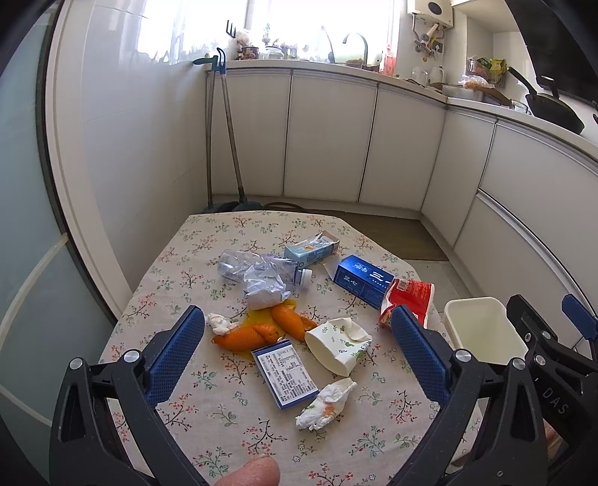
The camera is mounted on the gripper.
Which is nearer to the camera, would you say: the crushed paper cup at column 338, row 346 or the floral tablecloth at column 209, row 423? Between the crushed paper cup at column 338, row 346 and the floral tablecloth at column 209, row 423, the one closer to the camera is the floral tablecloth.
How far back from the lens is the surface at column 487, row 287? Looking through the camera, the surface at column 487, row 287 is about 65.7 centimeters away.
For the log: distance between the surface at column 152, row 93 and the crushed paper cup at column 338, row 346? A straight line from the surface at column 152, row 93 to the crushed paper cup at column 338, row 346 would be 80.0 centimeters long.
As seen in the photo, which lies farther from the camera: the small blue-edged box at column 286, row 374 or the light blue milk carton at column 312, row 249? Out of the small blue-edged box at column 286, row 374 and the light blue milk carton at column 312, row 249, the one further from the camera is the light blue milk carton.
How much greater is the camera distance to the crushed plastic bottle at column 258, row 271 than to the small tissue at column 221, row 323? Depth-wise, the crushed plastic bottle at column 258, row 271 exceeds the small tissue at column 221, row 323 by 6.5 centimeters.
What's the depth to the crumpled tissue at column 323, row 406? The z-distance from the camera to the crumpled tissue at column 323, row 406 is 23.2 centimeters.
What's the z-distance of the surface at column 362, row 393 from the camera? The camera is separated from the surface at column 362, row 393 by 26.8 centimeters.
